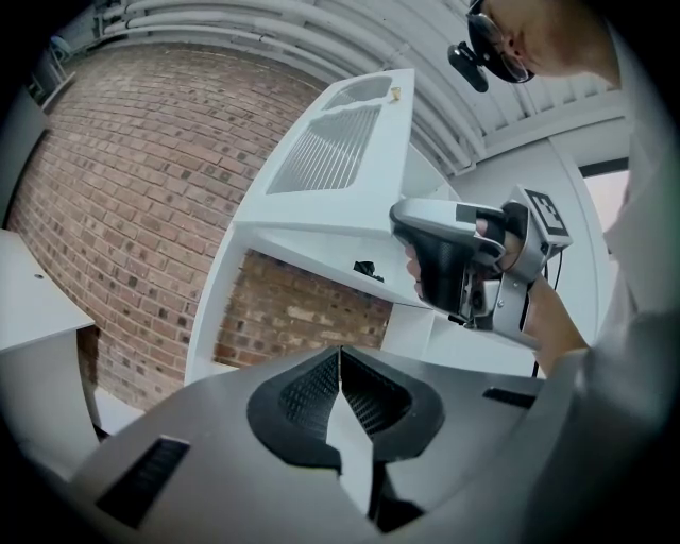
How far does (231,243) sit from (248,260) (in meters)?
0.29

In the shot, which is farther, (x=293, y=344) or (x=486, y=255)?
(x=293, y=344)

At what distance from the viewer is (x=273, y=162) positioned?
1.010ft

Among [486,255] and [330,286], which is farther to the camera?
[330,286]

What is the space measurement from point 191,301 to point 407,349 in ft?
2.88

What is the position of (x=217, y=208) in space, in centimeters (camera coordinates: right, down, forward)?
(-47.6, -23.6, 51.8)

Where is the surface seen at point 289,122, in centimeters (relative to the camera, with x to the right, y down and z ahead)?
(-26.1, -77.2, 65.2)

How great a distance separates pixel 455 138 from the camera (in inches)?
36.55

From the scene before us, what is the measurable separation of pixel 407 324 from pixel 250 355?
67.5 cm

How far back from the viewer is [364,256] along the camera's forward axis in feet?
2.33

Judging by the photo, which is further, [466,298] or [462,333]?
[462,333]

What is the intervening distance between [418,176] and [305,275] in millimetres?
754

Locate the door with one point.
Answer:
[328,159]

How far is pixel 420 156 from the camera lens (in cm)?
60.8

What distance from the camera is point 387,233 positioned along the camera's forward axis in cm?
15.6

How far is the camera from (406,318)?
675mm

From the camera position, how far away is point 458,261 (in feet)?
0.48

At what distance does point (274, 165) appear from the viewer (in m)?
0.30
